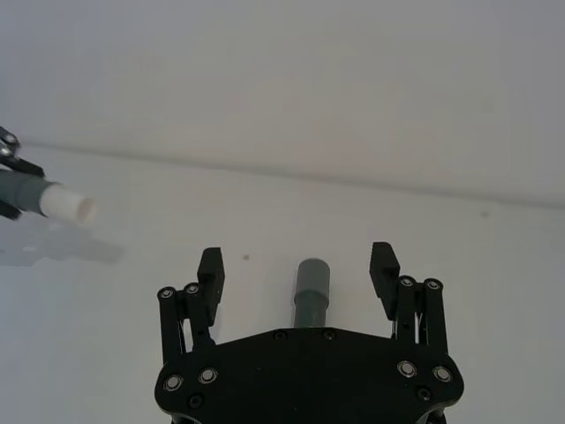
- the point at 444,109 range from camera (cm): 34.4
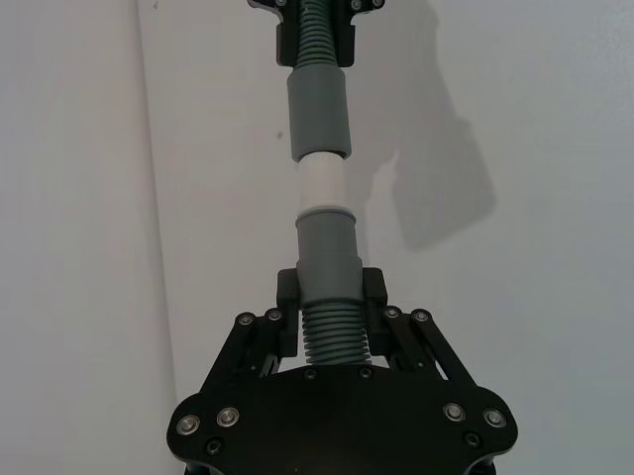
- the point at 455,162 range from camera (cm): 22.4
